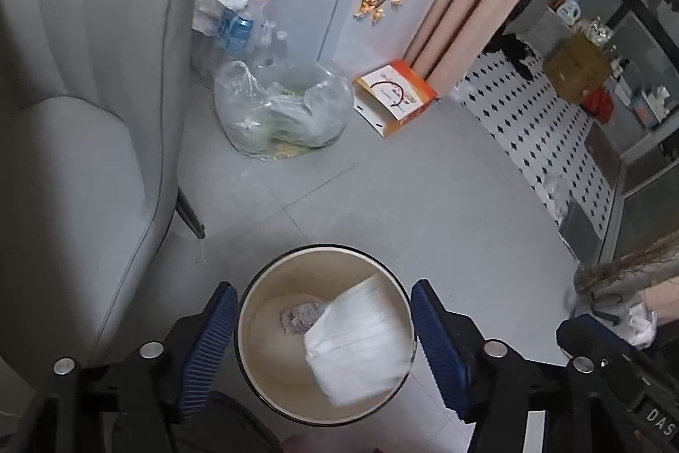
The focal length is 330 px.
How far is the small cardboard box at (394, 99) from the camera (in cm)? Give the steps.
True size ≈ 21.5 cm
Opposite edges: (369, 73), (413, 119)
Apparent size = √((413 - 369)² + (119 - 73)²) = 64 px
Depth = focal length · true size / apparent size = 330 · 21.5 / 64 = 110.9 cm
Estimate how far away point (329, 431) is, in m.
0.669
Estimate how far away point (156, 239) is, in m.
0.379
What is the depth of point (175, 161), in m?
0.330
